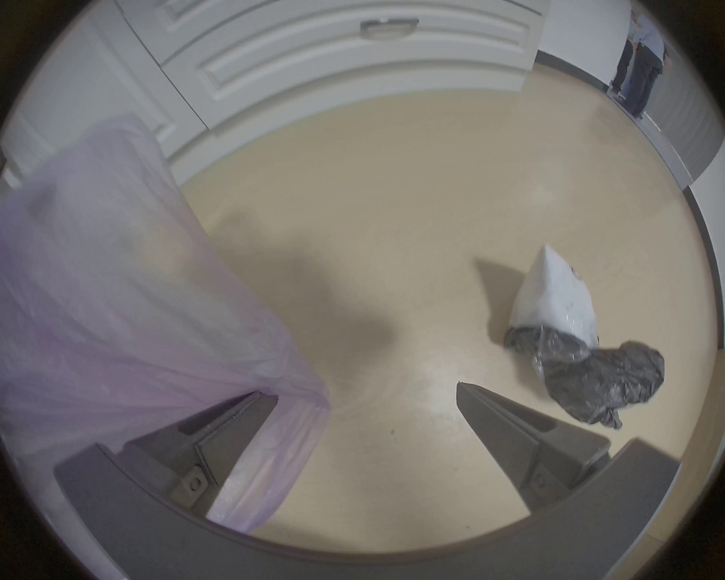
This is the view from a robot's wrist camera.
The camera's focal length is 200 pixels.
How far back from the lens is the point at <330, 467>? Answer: Looks like 168 millimeters.
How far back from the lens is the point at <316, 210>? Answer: Looks like 258 millimeters.
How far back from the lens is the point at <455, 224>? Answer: Looks like 222 millimeters.
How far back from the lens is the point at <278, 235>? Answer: Looks like 258 millimeters.
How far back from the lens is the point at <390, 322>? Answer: Looks like 205 millimeters.
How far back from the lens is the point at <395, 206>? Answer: Looks like 240 millimeters.
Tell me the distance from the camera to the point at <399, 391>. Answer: It's 184 millimeters away.
